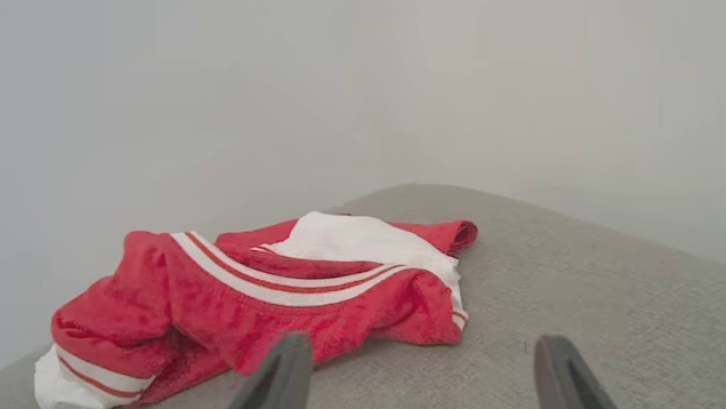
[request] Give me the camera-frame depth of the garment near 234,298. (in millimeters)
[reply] 310 millimeters
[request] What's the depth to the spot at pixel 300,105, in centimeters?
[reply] 93.8 centimeters
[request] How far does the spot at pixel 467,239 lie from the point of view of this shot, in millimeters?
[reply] 397 millimeters
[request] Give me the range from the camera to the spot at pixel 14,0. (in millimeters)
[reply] 735 millimeters
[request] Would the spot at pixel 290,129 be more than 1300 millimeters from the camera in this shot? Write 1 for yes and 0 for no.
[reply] 0
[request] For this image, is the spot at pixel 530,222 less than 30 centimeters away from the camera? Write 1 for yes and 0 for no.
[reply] 0
